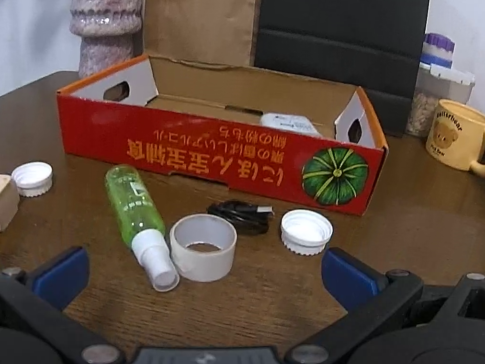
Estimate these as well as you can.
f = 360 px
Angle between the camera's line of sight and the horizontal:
30°
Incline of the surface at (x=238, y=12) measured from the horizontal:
80°
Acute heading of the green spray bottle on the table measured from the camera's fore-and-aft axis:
35°
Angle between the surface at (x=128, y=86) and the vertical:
12°
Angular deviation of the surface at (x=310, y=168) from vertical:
2°
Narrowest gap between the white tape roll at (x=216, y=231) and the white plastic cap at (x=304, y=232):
0.044 meters
